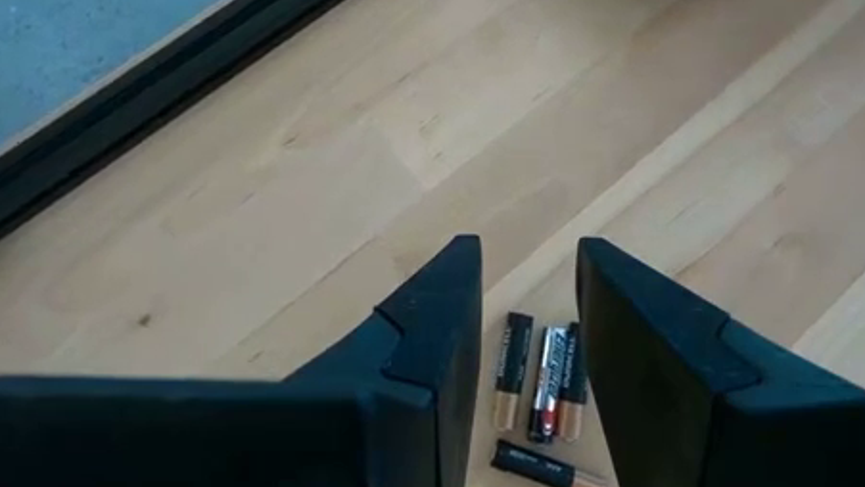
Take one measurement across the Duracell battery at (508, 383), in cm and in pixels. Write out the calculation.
Physical span ≈ 4.3 cm
Endpoints: (501, 430), (520, 313)
Span in the image = √((520 − 501)² + (430 − 313)²) = 119 px
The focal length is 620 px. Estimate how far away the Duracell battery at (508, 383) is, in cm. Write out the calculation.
Distance = focal length × physical span / span in the image = 620 × 4.3 / 119 = 22.4 cm
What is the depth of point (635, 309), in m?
0.076
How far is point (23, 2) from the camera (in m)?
1.225
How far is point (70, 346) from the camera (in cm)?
24.4
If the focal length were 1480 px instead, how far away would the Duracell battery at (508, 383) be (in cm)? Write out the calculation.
Distance = focal length × physical span / span in the image = 1480 × 4.3 / 119 = 53.5 cm
